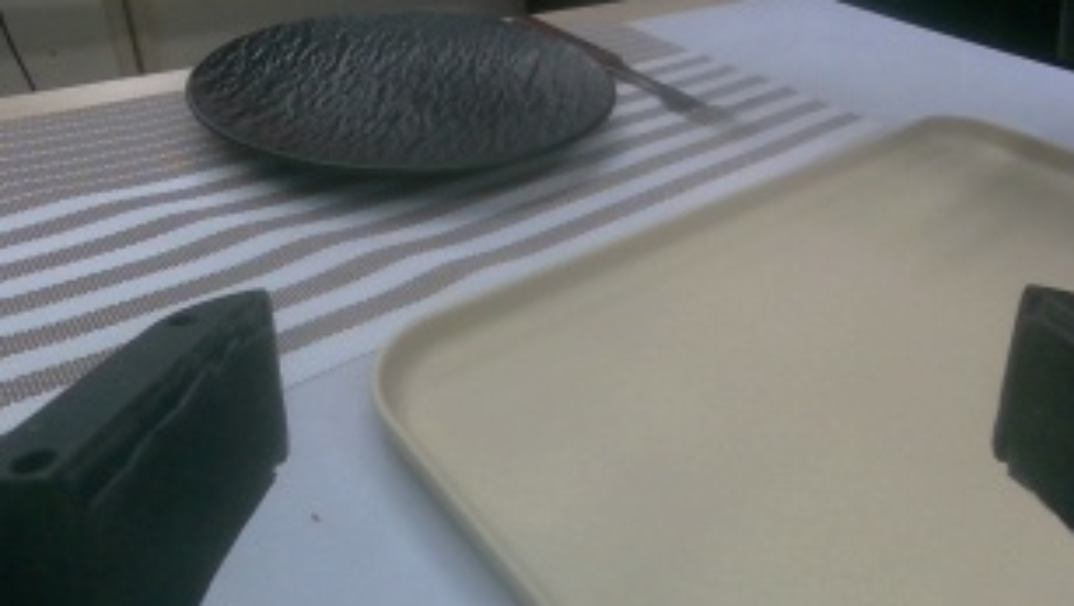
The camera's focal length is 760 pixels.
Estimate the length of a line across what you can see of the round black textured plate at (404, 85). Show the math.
Actual size ≈ 20.5 cm
Opposite edges: (187, 92), (613, 92)
Apparent size = 613 - 187 = 426 px
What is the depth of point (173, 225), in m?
0.297
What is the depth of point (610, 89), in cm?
38.8
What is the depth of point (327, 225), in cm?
30.5
